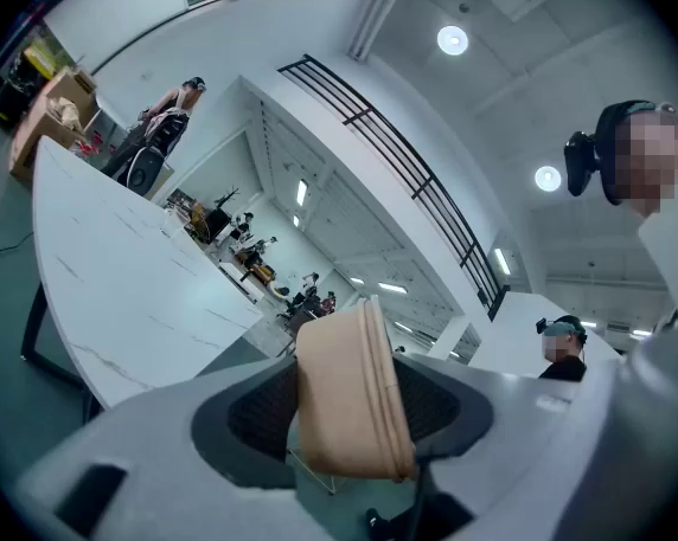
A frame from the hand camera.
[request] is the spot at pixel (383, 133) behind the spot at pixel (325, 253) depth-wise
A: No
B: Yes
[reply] A
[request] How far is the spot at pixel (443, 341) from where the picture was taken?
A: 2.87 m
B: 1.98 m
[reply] A
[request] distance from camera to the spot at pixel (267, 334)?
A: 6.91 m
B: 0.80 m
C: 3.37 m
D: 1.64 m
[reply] C
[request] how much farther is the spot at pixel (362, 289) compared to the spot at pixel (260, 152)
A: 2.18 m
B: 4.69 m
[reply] A
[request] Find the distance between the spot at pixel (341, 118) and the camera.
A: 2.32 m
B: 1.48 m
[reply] A
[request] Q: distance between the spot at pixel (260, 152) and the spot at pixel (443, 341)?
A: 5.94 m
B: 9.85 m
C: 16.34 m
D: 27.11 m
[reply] A
